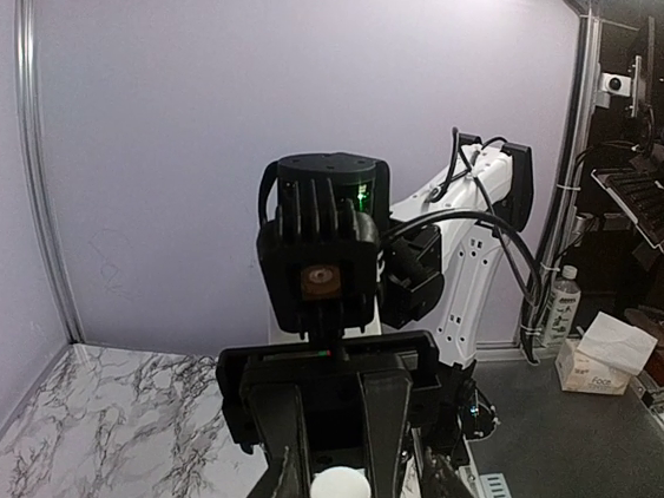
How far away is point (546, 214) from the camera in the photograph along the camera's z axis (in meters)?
0.680

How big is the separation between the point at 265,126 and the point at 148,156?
223 mm

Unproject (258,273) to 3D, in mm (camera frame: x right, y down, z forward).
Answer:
(-136, 44, 736)

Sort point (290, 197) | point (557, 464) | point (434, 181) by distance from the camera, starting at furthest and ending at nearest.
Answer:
point (557, 464) → point (434, 181) → point (290, 197)

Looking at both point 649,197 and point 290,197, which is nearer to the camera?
point 290,197

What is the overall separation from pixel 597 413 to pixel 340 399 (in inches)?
27.08

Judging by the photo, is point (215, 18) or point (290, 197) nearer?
point (290, 197)

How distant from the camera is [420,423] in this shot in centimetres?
18.4

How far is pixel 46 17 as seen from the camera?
21.18 inches

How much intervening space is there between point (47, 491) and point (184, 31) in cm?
74.9

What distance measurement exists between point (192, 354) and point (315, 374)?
66.8cm

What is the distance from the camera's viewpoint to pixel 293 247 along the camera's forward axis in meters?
0.113

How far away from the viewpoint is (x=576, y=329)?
32.50 inches

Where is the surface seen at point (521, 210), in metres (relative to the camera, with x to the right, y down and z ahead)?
(0.225, -0.047, 0.436)

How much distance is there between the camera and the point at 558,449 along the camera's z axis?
0.521 metres

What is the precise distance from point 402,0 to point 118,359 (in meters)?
0.838

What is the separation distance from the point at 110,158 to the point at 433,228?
616 millimetres

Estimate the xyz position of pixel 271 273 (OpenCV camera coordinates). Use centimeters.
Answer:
(-1.8, 0.7, 12.0)

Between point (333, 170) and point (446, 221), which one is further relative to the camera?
point (446, 221)

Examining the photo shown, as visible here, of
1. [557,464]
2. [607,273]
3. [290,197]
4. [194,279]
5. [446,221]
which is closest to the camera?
[290,197]

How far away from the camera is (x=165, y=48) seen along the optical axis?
1.898 feet

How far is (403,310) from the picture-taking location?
27.2cm

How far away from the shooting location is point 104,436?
0.529m
